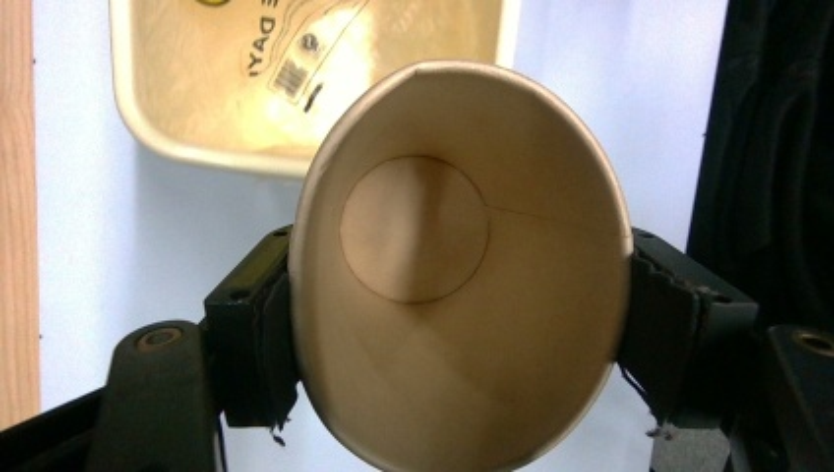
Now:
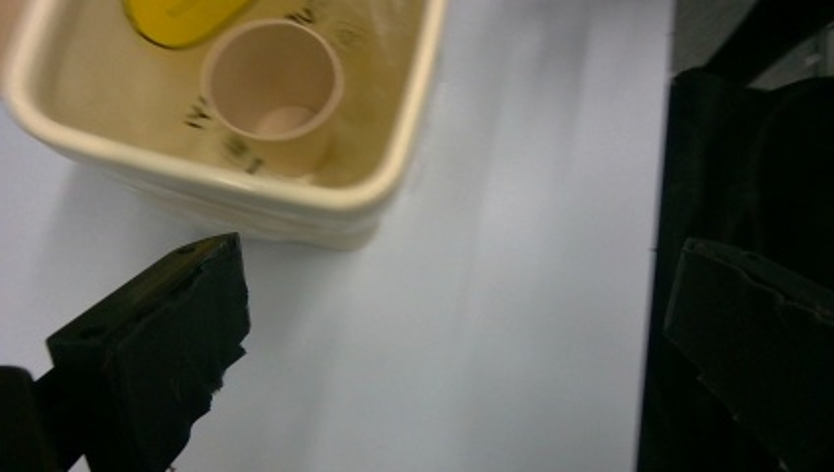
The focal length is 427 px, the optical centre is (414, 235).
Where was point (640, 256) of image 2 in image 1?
[691, 142]
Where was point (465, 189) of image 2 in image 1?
hidden
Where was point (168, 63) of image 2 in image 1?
[220, 21]
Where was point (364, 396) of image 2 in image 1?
hidden
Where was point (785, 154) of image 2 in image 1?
out of view
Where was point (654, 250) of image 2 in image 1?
[705, 134]
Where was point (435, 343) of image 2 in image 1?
hidden
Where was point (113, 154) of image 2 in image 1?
[238, 164]
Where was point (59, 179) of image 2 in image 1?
[125, 140]
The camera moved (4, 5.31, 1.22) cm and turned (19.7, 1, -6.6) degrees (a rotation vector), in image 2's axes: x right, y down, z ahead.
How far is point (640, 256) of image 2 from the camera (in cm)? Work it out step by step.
Same point in image 1: (691, 142)
Lens distortion: small
Corrected for the turn = (691, 142) rotated by (-19.7, -1, 6.6) degrees = (680, 322)
Parallax in y = 322 - 256 = 66 px
Pixels from centre = 322 - 235 = 87 px
Depth = (focal length · move down - pixels from centre · move ahead) / parallax = (427 · 5.31 - 87 · 1.22) / 66 = (2267.37 - 106.14) / 66 = 2161.23 / 66 = 32.7 cm
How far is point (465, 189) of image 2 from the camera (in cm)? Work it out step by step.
Same point in image 1: hidden, so can't triangulate
Estimated depth ≈ 32.8 cm
